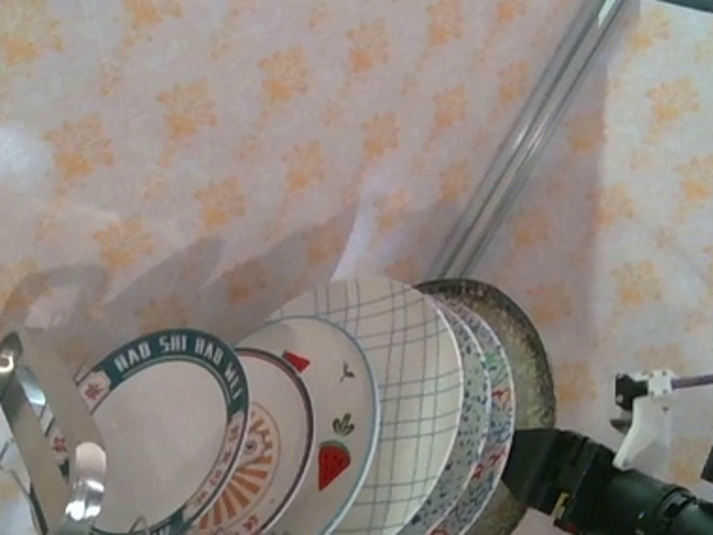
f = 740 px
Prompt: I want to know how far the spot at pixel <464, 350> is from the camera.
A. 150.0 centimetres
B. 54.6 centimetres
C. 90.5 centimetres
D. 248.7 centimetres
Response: B

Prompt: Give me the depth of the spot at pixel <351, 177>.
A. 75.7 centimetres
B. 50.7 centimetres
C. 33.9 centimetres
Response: A

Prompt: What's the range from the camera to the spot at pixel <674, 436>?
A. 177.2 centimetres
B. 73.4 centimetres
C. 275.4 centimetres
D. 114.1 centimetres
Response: B

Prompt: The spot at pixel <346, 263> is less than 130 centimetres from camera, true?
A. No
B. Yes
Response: B

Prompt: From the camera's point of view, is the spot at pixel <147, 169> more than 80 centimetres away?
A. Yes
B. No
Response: B

